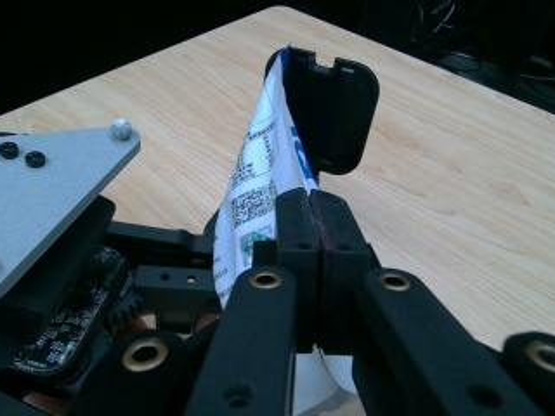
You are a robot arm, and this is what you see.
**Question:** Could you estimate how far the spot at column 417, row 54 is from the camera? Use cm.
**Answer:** About 164 centimeters.

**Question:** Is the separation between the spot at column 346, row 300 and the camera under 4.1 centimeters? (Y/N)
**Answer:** N.

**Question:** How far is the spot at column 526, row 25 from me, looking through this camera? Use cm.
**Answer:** About 133 centimeters.

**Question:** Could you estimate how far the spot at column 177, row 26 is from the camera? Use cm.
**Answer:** About 100 centimeters.

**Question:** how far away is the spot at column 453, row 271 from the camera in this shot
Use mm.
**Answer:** About 312 millimeters.

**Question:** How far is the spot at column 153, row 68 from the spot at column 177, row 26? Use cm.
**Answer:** About 57 centimeters.

